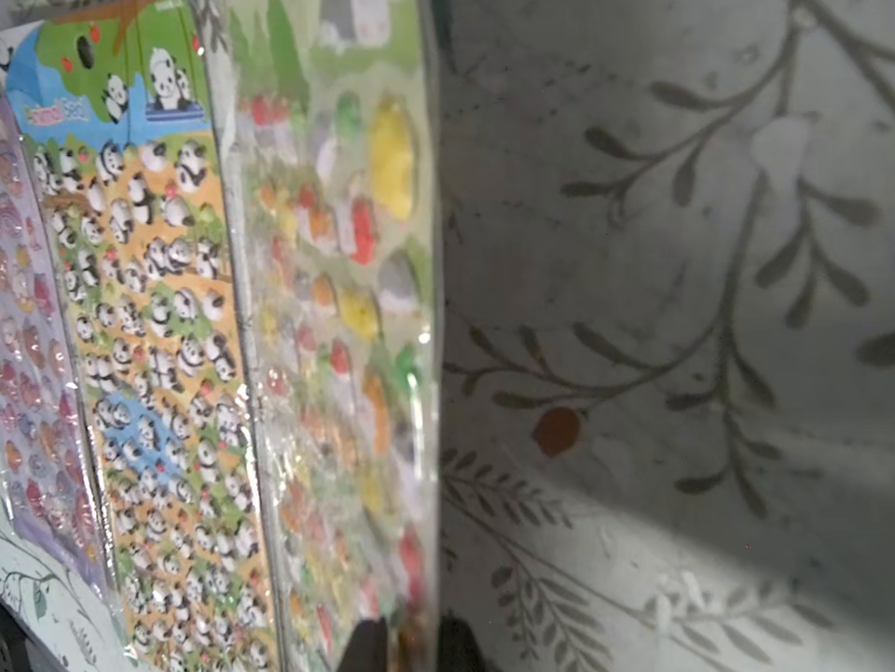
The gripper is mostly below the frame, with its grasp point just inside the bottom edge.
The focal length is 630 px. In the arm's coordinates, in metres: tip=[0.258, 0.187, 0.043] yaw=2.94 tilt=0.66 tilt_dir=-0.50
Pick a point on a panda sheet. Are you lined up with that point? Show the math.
Panda sheet: pixel (151, 332)
Where the gripper would land if it went straight down: (529, 536)
Gap right in the picture ≈ -0.131 m
Gap up in the picture ≈ 0.011 m
Picture right, in the arm's axes = (cos(yaw), sin(yaw)) = (cos(2.94), sin(2.94)) = (-0.980, 0.200)
Picture up, in the arm's axes = (-sin(yaw), cos(yaw)) = (-0.200, -0.980)
Move = gap right × picture right + gap up × picture up = -0.131 × (-0.980, 0.200) + 0.011 × (-0.200, -0.980) = (0.126, -0.037) m
Goal = tip + move = (0.258, 0.187) + (0.126, -0.037) = (0.384, 0.150) m
Distance to move = √(0.126² + (-0.037)²) = 0.131 m
Lined up (within 0.02 m)? 0.131 ≥ 0.02, so no
